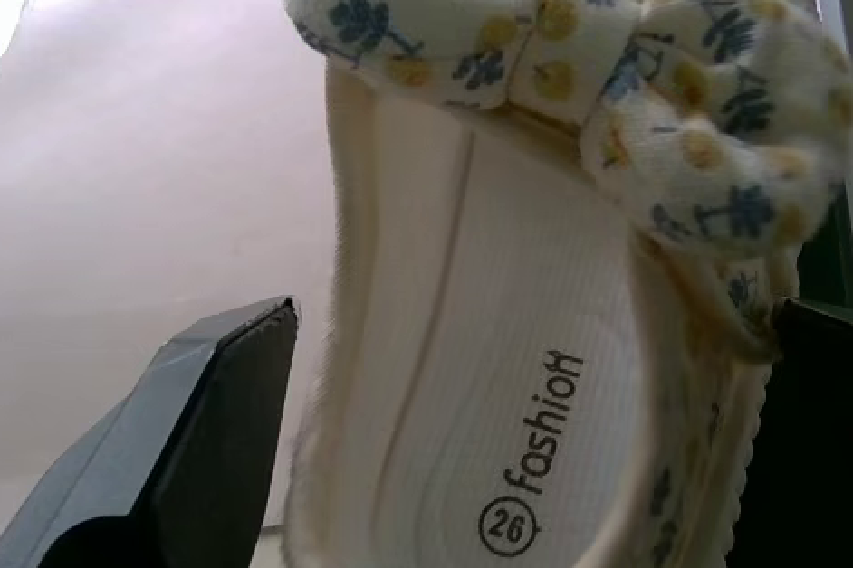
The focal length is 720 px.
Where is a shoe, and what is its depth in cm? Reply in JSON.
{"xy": [591, 163], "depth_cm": 8.2}
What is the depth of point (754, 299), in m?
0.10
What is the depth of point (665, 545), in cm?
8.7
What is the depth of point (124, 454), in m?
0.06
